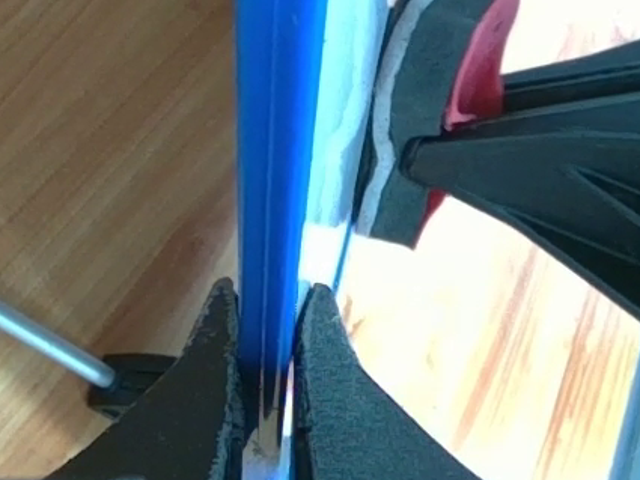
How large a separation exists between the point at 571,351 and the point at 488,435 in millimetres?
99

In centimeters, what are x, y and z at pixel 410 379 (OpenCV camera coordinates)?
(3.0, 4.7, 33.9)

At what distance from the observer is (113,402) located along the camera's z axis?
224 millimetres

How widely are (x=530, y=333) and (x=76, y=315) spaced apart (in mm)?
253

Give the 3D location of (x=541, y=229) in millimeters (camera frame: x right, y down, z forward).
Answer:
(51, -3, 232)

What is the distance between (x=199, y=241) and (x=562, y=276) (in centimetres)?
25.2

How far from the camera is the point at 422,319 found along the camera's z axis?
350mm

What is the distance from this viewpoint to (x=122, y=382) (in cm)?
22.6

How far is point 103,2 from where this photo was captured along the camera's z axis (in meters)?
0.24

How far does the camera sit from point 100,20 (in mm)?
235

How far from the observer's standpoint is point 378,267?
33.0 cm

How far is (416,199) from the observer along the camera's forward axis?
241mm

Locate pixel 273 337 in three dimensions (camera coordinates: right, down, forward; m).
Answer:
(-0.005, 0.011, 0.109)

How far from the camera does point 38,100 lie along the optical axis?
216mm

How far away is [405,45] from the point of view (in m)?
0.21
